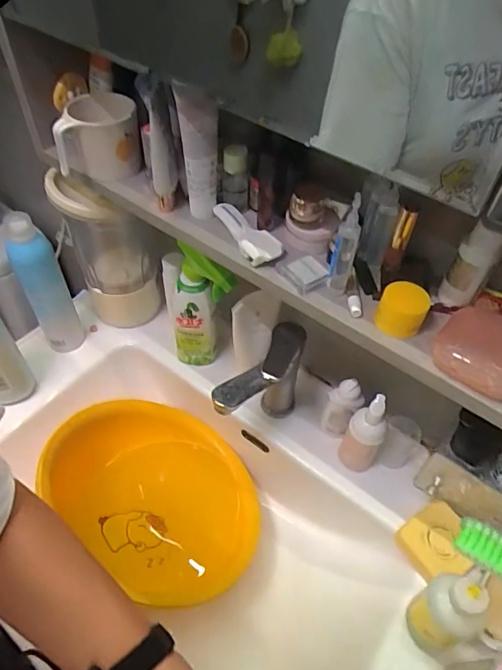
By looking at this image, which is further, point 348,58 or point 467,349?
point 348,58

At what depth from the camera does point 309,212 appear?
44.4 cm

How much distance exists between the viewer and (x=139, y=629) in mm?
353

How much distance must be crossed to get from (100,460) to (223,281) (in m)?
0.365

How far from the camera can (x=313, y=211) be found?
44.4 centimetres

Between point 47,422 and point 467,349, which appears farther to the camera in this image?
point 47,422

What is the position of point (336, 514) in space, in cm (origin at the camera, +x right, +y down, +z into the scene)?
(13.3, 27.9, 72.3)

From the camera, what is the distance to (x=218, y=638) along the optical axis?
25.03 inches

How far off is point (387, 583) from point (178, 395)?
16.43 inches

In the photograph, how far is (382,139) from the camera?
65.4 cm

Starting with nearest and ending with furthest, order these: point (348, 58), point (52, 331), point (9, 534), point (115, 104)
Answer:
point (9, 534), point (115, 104), point (348, 58), point (52, 331)

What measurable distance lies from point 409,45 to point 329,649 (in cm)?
74.8

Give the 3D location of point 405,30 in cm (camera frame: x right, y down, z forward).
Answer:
(18.3, -36.0, 55.1)

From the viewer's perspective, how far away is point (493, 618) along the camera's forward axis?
536 mm

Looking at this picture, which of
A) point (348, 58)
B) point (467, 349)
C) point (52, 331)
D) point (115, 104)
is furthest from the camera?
point (52, 331)

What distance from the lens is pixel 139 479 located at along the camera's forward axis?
0.745 meters

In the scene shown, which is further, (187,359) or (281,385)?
(187,359)

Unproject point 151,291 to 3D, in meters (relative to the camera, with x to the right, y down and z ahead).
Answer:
(-0.164, -0.072, 0.769)

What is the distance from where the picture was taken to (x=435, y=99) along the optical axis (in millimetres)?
601

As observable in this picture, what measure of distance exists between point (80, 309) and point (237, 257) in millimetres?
443

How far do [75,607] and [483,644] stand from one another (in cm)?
43.7

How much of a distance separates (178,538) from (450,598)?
411 millimetres

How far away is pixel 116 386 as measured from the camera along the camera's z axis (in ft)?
2.594
